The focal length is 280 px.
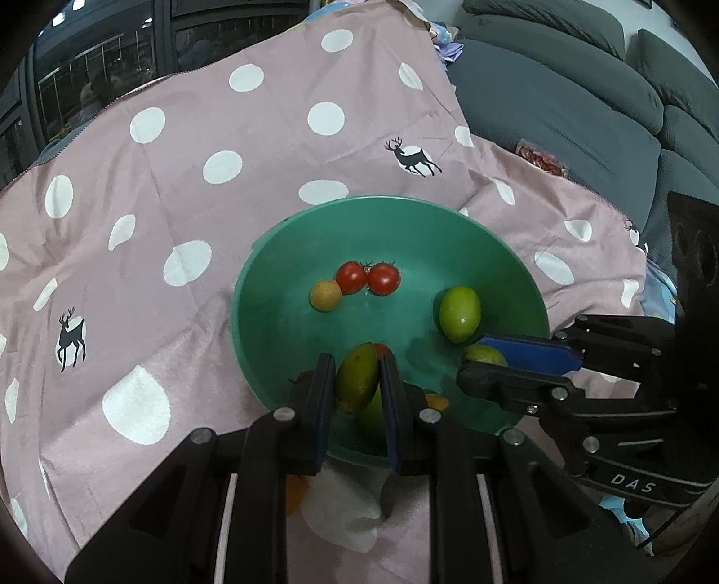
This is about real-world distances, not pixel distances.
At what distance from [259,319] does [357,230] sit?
0.117 meters

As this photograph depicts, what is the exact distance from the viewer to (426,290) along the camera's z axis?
26.1 cm

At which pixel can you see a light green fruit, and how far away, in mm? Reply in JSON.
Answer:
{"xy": [460, 313], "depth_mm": 214}

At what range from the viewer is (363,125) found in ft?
1.443

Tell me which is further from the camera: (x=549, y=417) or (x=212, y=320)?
(x=212, y=320)

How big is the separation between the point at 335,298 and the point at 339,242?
0.051 metres

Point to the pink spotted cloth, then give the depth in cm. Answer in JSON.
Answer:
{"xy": [179, 189], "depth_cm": 34.6}

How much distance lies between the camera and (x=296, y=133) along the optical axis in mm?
420

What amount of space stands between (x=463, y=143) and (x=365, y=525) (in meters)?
0.628

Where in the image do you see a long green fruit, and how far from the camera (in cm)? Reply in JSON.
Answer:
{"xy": [357, 377], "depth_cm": 10.9}

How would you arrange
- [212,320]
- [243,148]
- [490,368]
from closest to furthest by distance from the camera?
[490,368]
[212,320]
[243,148]

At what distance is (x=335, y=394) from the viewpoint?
0.361 feet

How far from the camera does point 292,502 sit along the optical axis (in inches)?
5.11

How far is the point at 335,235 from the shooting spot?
23.7 cm

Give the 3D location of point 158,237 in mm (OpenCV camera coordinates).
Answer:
(-275, -77, 297)

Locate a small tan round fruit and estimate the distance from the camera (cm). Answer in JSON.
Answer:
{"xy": [324, 294], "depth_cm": 23.0}

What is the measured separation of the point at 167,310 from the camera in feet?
0.770

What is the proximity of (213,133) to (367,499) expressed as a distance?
52.9cm

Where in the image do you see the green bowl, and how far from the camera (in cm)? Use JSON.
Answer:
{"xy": [287, 251], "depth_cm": 21.0}

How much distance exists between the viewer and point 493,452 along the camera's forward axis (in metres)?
0.064

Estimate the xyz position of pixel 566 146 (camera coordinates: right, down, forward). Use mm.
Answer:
(463, -331, 423)

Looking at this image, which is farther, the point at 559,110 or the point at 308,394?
the point at 559,110
